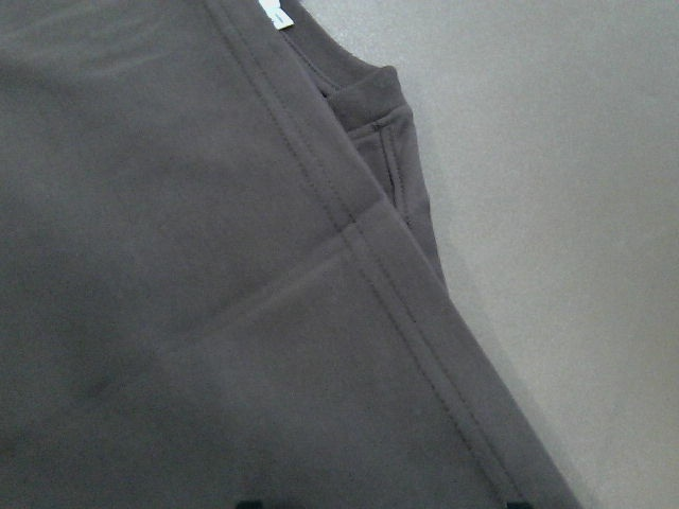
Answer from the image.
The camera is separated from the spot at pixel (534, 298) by seven inches.
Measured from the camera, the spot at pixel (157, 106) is eight inches away.
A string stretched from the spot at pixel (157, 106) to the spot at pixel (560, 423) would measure seven inches.
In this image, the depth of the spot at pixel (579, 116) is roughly eight inches.
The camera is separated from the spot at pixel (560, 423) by six inches.
